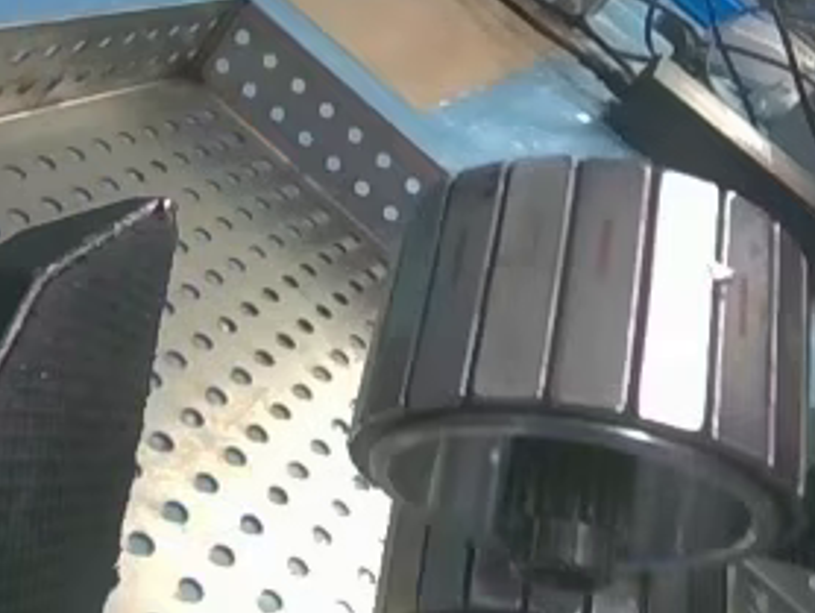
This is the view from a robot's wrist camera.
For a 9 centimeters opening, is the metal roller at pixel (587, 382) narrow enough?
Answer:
yes
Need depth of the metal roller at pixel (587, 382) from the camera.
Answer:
112 millimeters
